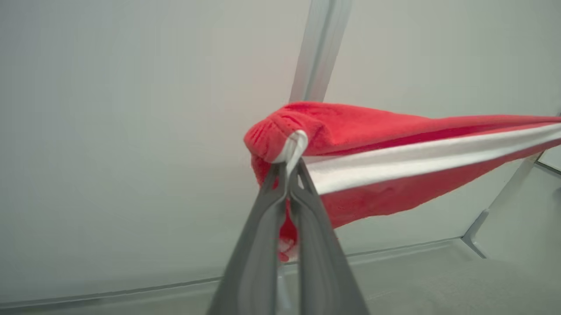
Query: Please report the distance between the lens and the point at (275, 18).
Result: 316 mm
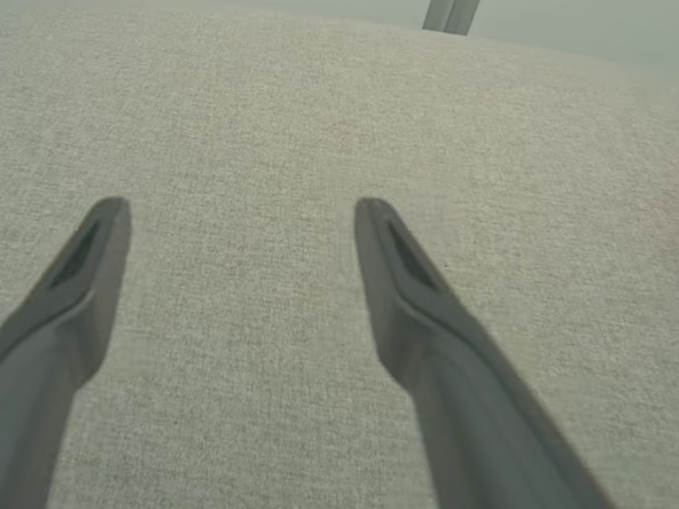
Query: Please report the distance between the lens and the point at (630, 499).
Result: 220 mm
